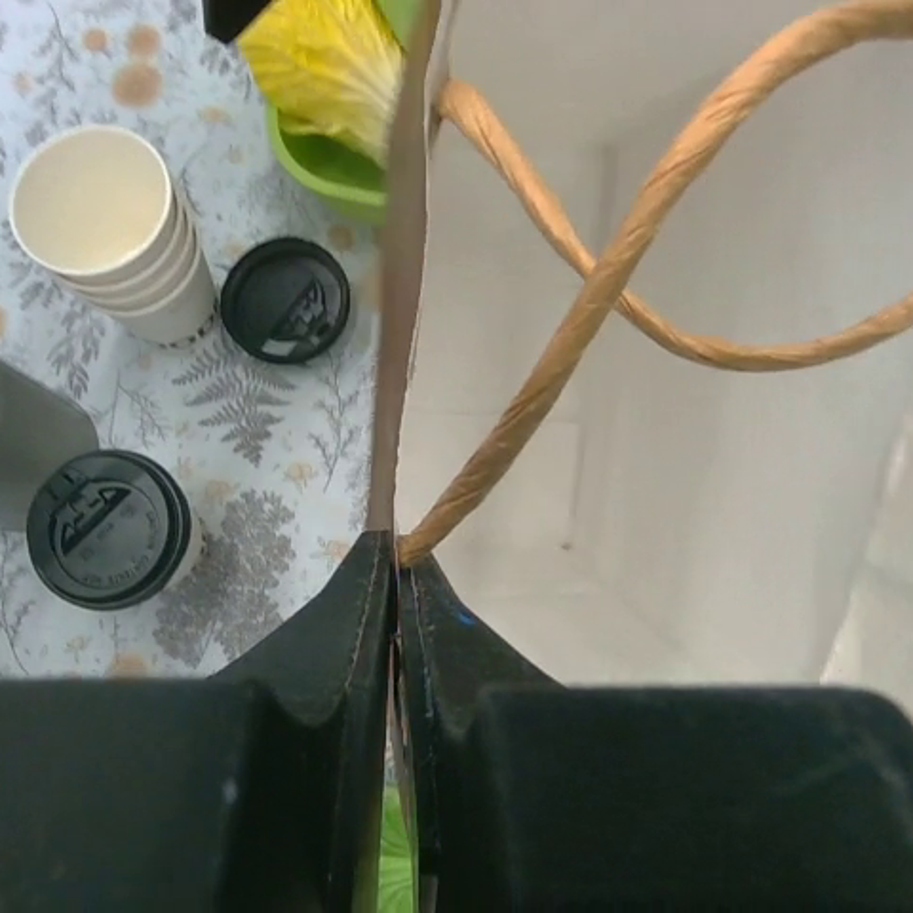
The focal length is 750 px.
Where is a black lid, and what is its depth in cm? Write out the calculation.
Position in the image: (109, 522)
Endpoints: (50, 588), (166, 473)
Apparent size = sqrt((166 - 50)^2 + (588 - 473)^2) = 163 px
Physical size: about 8.7 cm
Depth = focal length * physical size / apparent size = 750 * 8.7 / 163 = 40.0 cm
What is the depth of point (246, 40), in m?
0.467
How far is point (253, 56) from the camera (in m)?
0.473
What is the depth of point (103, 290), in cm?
40.8
